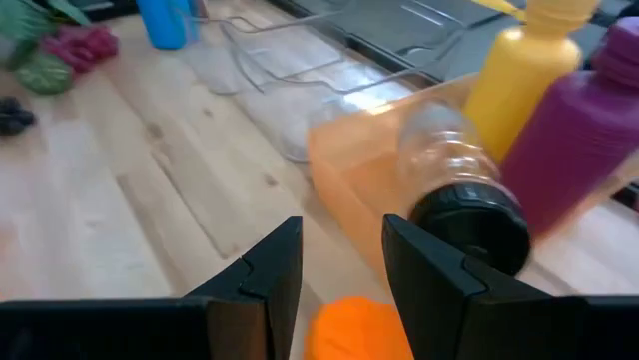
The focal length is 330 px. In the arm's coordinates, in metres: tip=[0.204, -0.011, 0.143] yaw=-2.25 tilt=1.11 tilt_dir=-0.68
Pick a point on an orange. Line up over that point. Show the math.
Orange: at (360, 325)
Where the gripper would land: (336, 337)
Error right in the image ≈ 0.015 m
Error up in the image ≈ 0.007 m
Image right, in the arm's axes = (cos(yaw), sin(yaw)) = (cos(-2.25), sin(-2.25)) = (-0.628, -0.778)
Image up, in the arm's axes = (-sin(yaw), cos(yaw)) = (0.778, -0.628)
Move = error right · image right + error up · image up = 0.015 · (-0.628, -0.778) + 0.007 · (0.778, -0.628) = (-0.004, -0.016) m
New position = tip + move = (0.204, -0.011) + (-0.004, -0.016) = (0.200, -0.027) m
Distance to move = √((-0.004)² + (-0.016)²) = 0.016 m
Lined up to begin with (within 0.02 m)? 0.016 < 0.02, so yes
